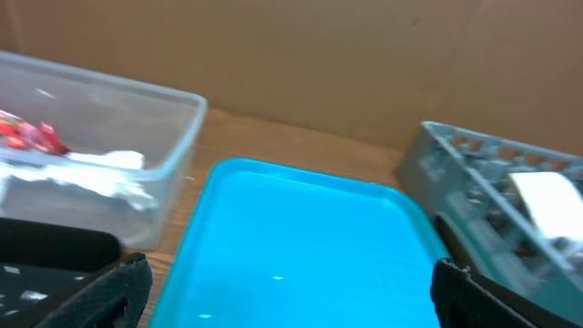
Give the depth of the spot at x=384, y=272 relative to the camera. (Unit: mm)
~327 mm.
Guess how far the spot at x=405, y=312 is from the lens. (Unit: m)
~0.288 m.
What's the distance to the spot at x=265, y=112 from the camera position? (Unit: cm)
~60.8 cm.
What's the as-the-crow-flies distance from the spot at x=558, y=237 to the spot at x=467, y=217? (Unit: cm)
~8.8 cm.
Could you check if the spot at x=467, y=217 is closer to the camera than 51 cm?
Yes.
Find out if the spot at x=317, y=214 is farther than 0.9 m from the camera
No.
